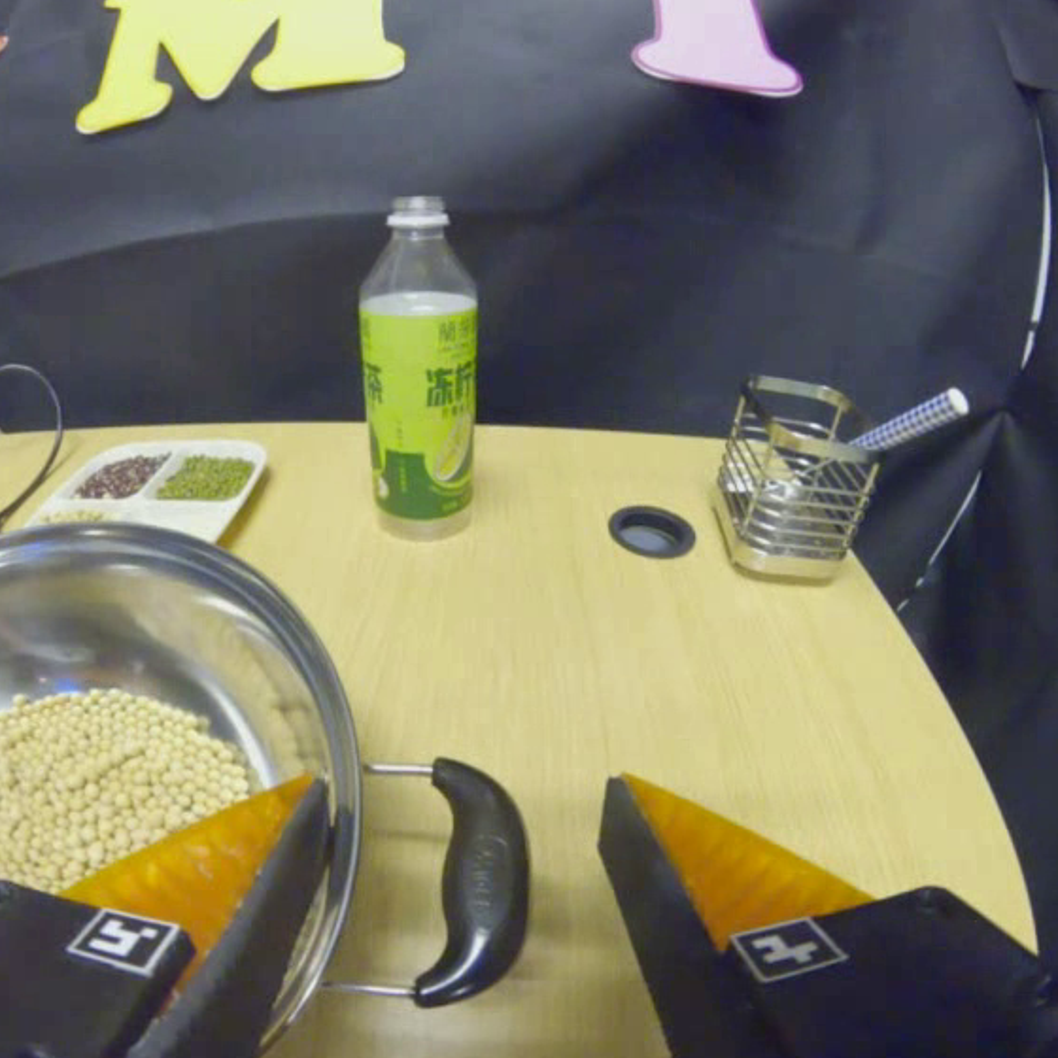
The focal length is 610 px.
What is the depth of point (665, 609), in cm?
30.6
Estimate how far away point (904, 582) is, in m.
0.720
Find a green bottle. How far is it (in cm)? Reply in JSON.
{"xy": [416, 290], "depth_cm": 27.8}
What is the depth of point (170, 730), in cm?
21.6
